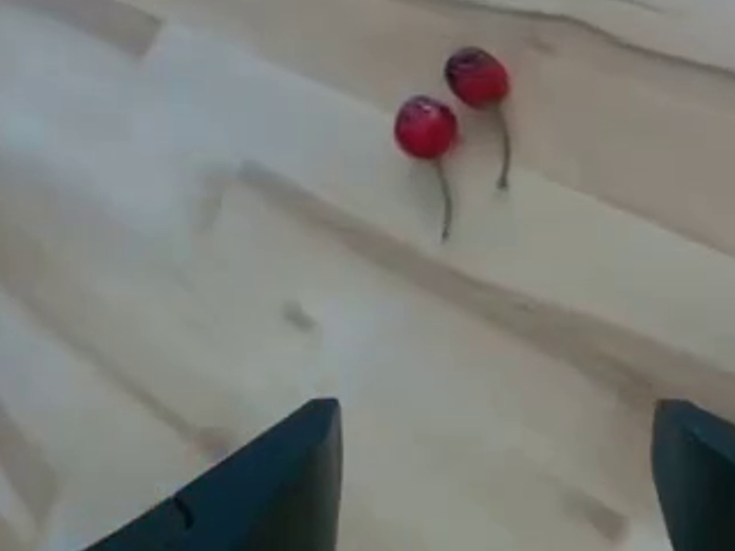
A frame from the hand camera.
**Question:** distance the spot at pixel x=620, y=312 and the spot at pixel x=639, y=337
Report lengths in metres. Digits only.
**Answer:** 0.010

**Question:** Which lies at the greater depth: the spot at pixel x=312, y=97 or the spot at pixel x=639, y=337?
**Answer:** spot at pixel x=312, y=97

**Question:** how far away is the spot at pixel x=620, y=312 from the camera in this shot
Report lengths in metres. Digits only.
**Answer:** 0.240

